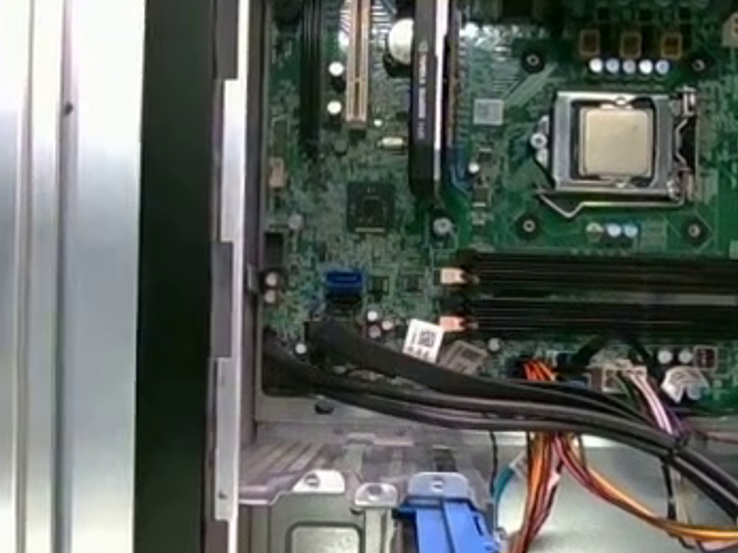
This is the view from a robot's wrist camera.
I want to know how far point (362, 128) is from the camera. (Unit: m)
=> 0.381 meters
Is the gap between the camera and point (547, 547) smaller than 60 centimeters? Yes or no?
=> Yes
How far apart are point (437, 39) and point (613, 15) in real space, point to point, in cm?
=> 11.3 centimeters
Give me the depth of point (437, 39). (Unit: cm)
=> 31.5 centimeters
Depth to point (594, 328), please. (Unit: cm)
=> 36.6 centimeters
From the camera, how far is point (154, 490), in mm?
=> 221 millimeters
